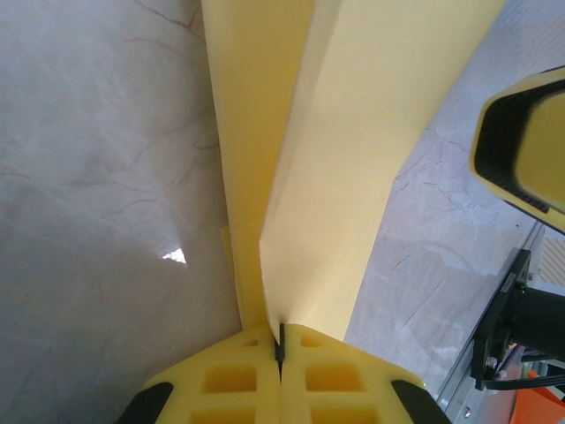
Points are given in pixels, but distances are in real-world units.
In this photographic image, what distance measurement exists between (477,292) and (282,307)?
0.255 meters

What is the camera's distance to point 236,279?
0.083m

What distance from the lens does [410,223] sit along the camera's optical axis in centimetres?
15.6

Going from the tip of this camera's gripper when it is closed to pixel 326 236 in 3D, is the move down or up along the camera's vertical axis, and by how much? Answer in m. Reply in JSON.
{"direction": "up", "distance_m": 0.028}

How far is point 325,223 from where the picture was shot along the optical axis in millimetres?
106

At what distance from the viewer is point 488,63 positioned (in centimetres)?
20.2

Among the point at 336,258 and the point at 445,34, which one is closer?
the point at 336,258

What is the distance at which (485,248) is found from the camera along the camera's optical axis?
11.02 inches

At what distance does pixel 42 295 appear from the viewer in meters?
0.053

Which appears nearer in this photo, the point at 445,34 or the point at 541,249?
the point at 445,34

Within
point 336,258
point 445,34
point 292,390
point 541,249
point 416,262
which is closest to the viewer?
point 292,390

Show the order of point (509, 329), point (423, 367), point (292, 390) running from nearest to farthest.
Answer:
point (292, 390)
point (423, 367)
point (509, 329)

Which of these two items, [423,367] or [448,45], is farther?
[423,367]

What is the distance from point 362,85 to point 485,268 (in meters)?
0.249

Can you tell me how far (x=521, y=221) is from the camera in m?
0.393

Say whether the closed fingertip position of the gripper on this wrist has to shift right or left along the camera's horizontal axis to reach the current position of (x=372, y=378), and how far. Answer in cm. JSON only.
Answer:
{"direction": "right", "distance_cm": 1.7}

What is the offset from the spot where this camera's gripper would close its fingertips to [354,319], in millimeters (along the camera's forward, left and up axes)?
(39, -28, -5)

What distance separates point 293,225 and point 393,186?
6.1 centimetres

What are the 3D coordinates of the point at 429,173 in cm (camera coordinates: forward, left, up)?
(16.3, -7.2, 1.9)

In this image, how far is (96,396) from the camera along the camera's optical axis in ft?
0.205

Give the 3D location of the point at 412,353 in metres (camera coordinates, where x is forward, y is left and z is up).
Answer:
(0.189, -0.074, -0.077)

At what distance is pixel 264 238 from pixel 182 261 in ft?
0.073

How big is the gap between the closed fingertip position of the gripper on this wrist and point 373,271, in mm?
59

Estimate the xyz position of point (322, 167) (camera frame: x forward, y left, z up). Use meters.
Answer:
(0.100, -0.013, 0.013)

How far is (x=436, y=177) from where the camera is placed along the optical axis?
17.1 centimetres

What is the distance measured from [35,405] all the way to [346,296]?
94 millimetres

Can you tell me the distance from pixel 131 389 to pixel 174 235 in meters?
0.031
